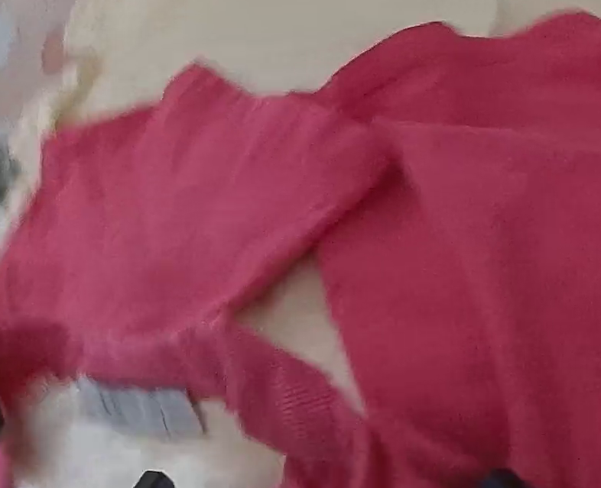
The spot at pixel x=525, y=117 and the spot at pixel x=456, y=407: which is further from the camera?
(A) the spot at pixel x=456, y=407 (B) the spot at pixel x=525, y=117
B
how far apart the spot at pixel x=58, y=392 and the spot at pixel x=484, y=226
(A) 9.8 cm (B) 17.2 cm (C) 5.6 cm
B
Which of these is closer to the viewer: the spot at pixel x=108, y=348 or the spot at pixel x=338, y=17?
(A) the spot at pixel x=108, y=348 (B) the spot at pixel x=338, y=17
A
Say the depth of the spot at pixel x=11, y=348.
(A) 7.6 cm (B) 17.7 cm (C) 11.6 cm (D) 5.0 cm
B
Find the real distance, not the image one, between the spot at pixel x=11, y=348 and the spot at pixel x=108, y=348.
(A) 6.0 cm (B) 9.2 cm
A
